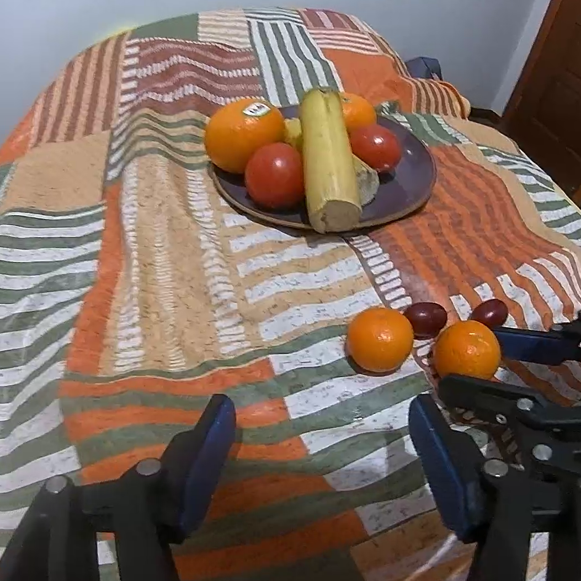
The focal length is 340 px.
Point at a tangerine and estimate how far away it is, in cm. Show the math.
Pixel: (379, 334)
Edge pixels: (346, 336), (413, 342)
Apparent size = √((413 - 346)² + (342 - 336)²) = 67 px
Physical size ≈ 3.3 cm
Depth = focal length × physical size / apparent size = 340 × 3.3 / 67 = 16.7 cm
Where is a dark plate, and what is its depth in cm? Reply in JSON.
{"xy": [404, 190], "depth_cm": 26.0}
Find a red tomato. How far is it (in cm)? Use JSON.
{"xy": [275, 172], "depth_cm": 21.3}
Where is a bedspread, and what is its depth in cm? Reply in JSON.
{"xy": [97, 292], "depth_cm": 18.6}
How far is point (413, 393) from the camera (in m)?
0.166
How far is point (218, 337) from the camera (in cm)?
18.2
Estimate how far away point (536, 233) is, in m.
0.268
